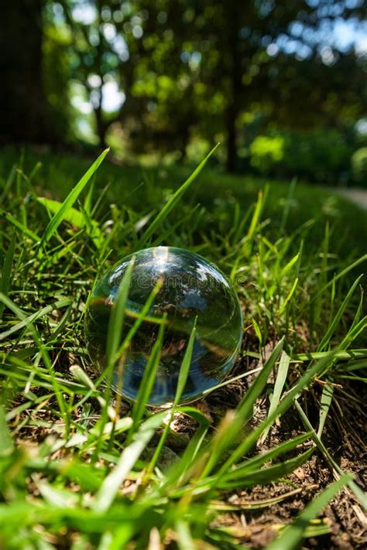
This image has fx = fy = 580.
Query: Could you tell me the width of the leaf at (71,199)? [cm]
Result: 0.5
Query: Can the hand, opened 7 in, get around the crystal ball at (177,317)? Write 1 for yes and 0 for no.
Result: 1
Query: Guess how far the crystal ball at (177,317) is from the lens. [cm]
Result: 28.8
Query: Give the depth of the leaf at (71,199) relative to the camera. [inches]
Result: 12.3
